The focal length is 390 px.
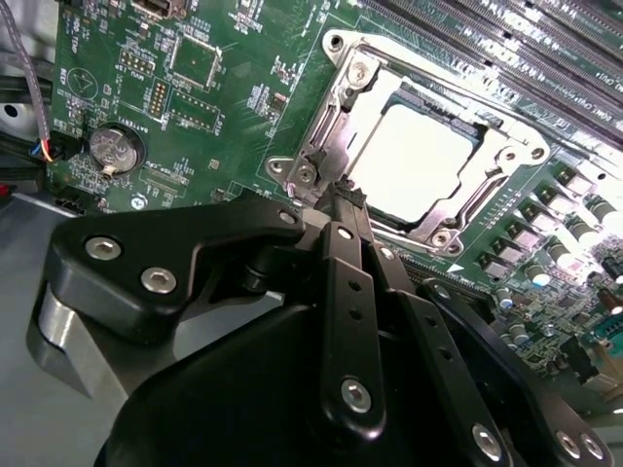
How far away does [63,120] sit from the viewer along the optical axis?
164 mm

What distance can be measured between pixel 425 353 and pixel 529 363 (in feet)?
0.644

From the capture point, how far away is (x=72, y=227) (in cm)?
7.4

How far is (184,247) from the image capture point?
8.3 cm

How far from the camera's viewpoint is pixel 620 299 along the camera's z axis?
0.646 feet

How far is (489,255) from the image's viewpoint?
18.7 centimetres

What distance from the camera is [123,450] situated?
0.050 meters

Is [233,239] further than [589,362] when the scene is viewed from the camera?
No

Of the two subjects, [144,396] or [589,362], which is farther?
[589,362]

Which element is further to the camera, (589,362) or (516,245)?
(589,362)

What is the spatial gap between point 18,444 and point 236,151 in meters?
0.124

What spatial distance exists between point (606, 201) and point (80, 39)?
228mm

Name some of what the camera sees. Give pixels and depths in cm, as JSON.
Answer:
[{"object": "cpu cover", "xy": [505, 157], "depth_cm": 15.5}]

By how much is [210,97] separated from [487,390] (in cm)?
14.0

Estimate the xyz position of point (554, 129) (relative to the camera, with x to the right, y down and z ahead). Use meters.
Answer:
(0.097, -0.041, 0.152)

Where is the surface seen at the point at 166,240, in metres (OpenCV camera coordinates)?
(-0.031, 0.002, 0.082)

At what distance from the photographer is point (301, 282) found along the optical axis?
11.2cm

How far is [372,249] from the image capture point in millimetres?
124
